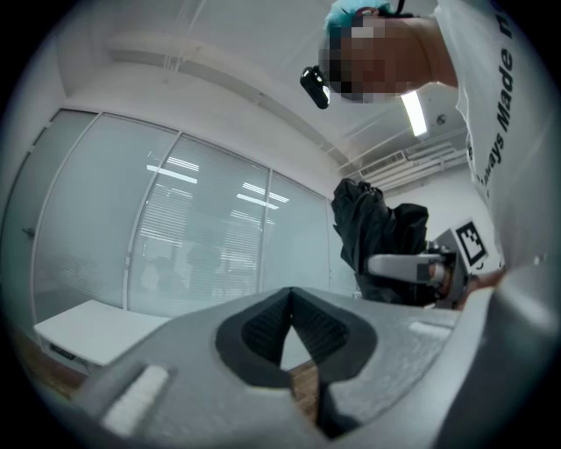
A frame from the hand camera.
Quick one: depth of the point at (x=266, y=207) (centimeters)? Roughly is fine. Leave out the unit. 170
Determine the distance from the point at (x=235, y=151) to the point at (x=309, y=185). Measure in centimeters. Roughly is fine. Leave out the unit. 138
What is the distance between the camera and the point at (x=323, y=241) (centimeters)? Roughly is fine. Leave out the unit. 227
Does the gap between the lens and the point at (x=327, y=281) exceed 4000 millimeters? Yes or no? no
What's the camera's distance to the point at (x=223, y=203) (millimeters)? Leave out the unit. 1366
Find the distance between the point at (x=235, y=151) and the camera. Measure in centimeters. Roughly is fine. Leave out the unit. 152
